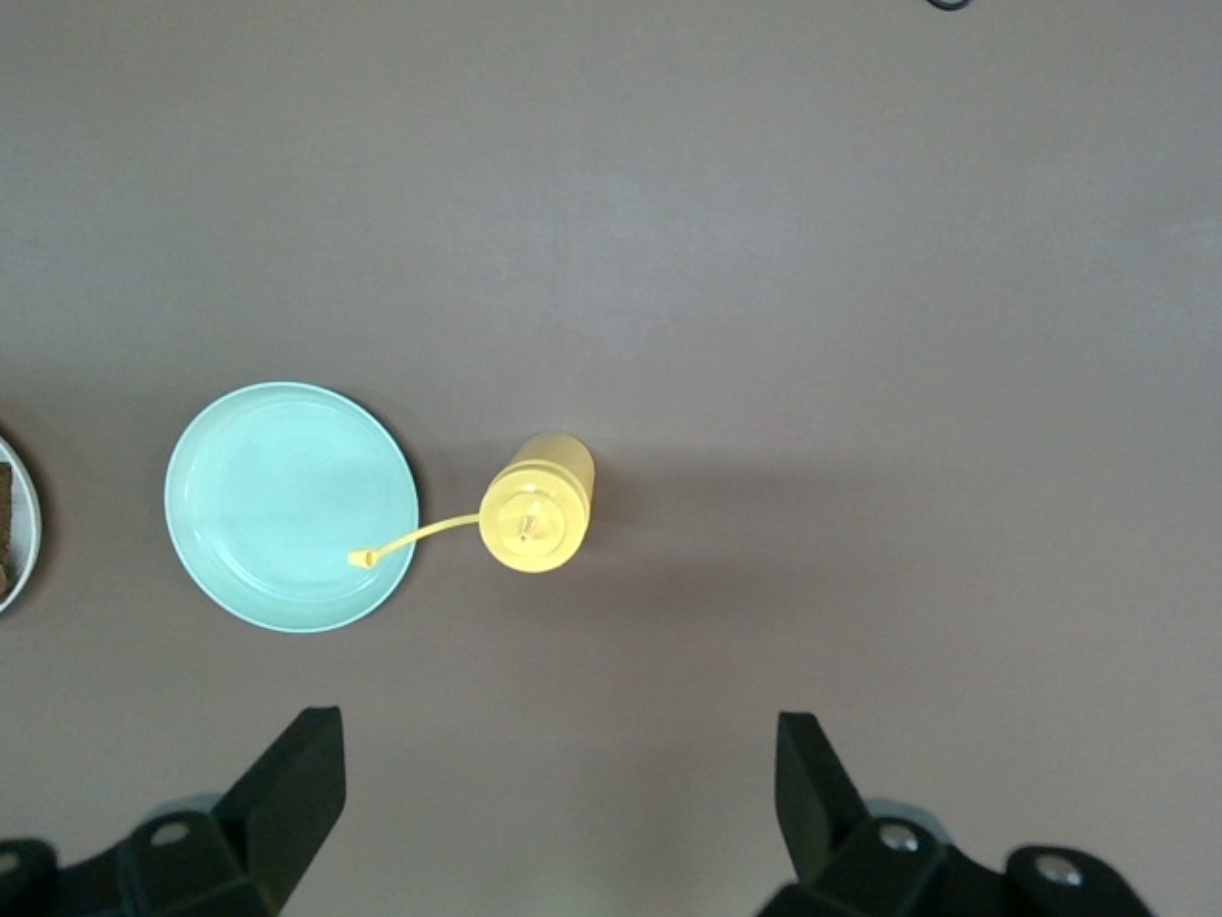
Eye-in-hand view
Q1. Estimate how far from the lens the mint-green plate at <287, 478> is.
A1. 0.582 meters

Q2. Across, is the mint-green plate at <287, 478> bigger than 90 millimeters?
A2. yes

